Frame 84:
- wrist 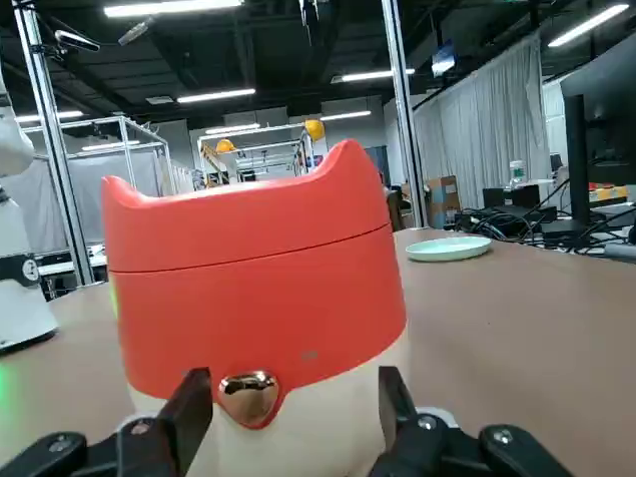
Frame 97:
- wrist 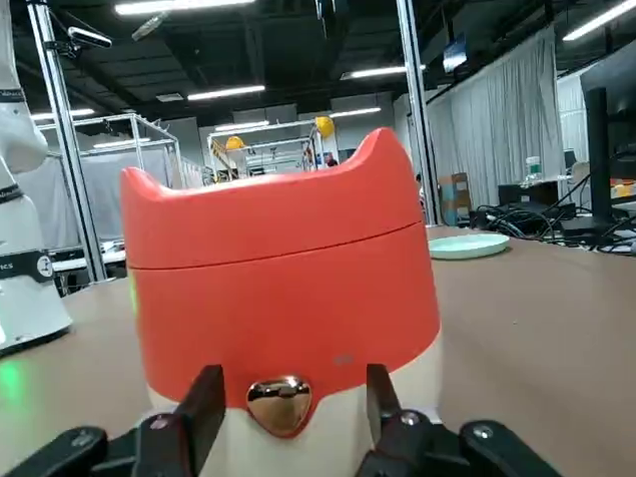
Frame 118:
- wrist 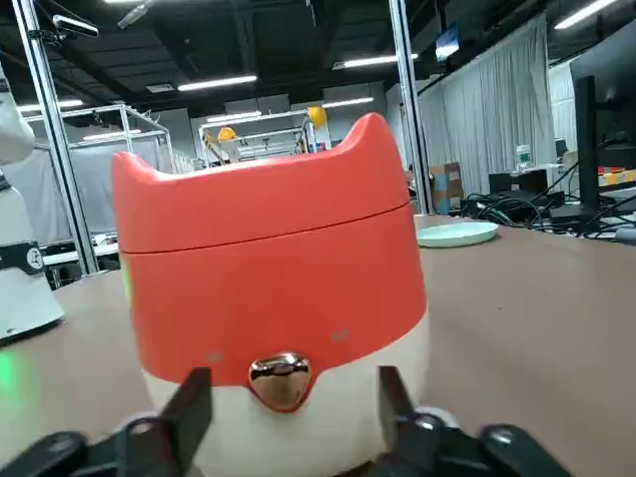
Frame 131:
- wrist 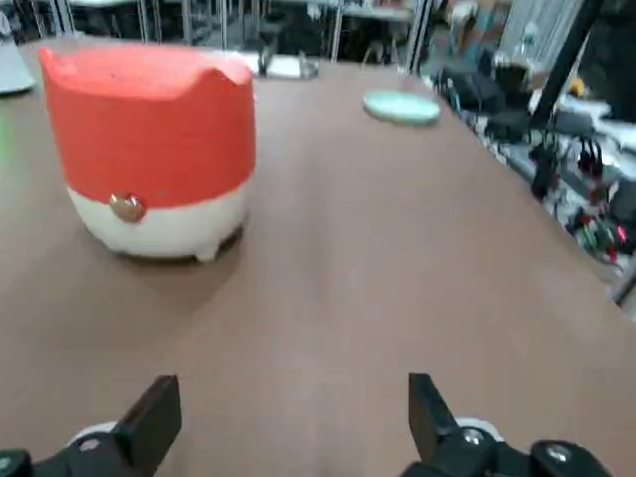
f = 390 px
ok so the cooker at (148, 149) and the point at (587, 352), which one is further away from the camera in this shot The point at (587, 352)
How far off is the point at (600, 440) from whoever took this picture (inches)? 11.2 inches
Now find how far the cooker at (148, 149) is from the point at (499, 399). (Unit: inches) 13.3 inches
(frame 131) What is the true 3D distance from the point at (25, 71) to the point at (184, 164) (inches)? 25.9 inches
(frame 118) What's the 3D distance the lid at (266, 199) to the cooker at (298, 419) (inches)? 3.9 inches
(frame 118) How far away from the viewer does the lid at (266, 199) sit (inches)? 6.2 inches
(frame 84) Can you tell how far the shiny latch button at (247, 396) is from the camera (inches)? 6.5 inches
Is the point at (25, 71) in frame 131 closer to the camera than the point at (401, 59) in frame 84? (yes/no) Yes
